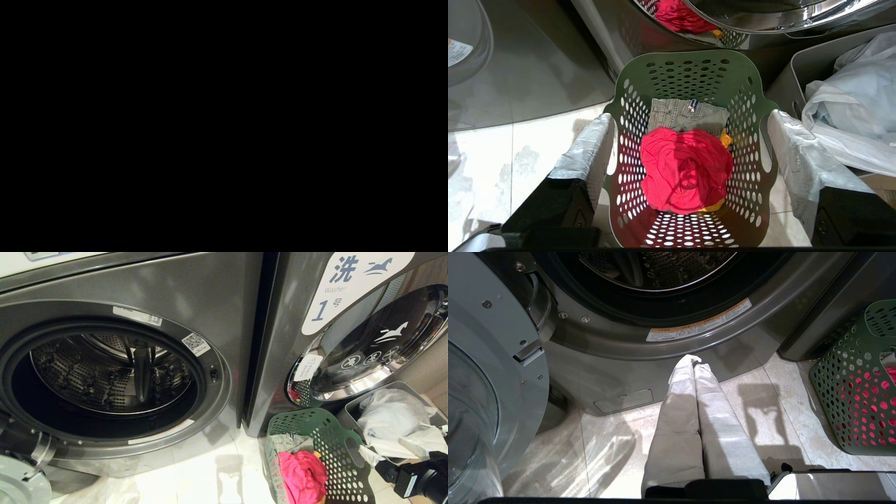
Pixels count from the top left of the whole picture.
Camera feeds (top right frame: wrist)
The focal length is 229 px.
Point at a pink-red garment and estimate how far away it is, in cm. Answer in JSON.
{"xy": [686, 170], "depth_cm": 54.1}
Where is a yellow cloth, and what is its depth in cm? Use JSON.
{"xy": [726, 140], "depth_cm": 61.8}
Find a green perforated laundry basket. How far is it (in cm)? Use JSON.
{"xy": [689, 66], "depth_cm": 51.5}
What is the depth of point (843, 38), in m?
0.468
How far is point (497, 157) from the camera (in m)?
0.748
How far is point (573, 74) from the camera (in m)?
0.561
